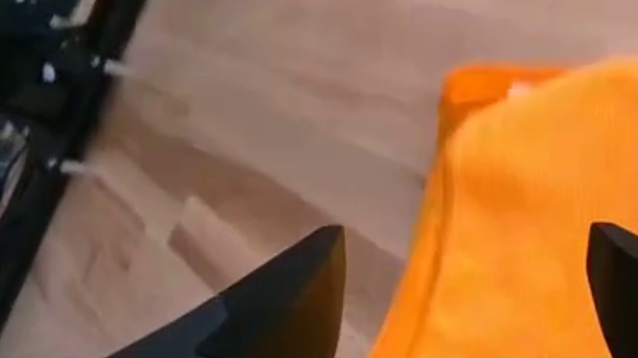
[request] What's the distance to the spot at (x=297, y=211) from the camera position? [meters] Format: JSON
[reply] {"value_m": 0.35}
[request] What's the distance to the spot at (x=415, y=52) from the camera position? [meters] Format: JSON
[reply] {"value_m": 0.31}
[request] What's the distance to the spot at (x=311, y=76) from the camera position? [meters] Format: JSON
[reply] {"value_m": 0.37}
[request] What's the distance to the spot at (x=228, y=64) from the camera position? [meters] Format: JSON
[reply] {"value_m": 0.45}
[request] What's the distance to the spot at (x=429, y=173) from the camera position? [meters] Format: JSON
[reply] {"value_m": 0.28}
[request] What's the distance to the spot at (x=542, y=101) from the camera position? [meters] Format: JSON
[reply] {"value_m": 0.23}
